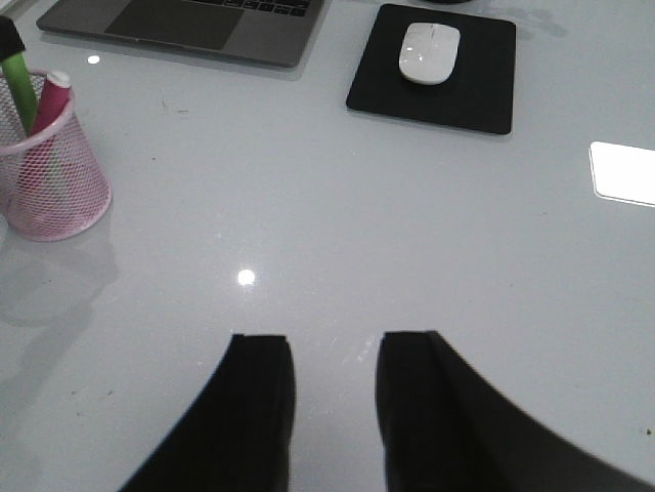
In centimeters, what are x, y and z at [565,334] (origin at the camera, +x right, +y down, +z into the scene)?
(17.1, 7.1, 36.1)

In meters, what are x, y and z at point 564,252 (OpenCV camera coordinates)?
(0.191, 0.014, 0.404)

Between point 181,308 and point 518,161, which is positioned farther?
point 518,161

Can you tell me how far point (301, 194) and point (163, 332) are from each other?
161 mm

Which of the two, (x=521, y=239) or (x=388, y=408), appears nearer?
(x=388, y=408)

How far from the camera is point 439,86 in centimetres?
52.8

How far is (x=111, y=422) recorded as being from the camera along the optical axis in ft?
1.04

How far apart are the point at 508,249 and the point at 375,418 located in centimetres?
17.6

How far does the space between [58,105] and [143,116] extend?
0.15 meters

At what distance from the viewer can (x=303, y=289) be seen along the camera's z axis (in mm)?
378

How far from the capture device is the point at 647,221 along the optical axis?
425 millimetres

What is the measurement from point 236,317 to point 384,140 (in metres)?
0.22

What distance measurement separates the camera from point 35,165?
13.61 inches

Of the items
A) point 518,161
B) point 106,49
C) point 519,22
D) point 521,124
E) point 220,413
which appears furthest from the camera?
point 519,22

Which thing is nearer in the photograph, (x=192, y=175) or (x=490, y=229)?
(x=490, y=229)

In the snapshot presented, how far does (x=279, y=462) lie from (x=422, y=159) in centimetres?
41.1

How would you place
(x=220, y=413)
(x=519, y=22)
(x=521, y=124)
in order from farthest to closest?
(x=519, y=22) → (x=521, y=124) → (x=220, y=413)

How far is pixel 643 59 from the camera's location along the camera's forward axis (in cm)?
56.9

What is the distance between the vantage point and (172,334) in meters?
0.35

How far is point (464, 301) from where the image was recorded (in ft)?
1.23

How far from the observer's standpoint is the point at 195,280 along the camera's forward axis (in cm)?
38.1

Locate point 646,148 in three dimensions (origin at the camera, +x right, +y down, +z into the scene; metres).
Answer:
(0.304, -0.082, 0.481)

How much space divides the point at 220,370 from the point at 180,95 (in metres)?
0.47
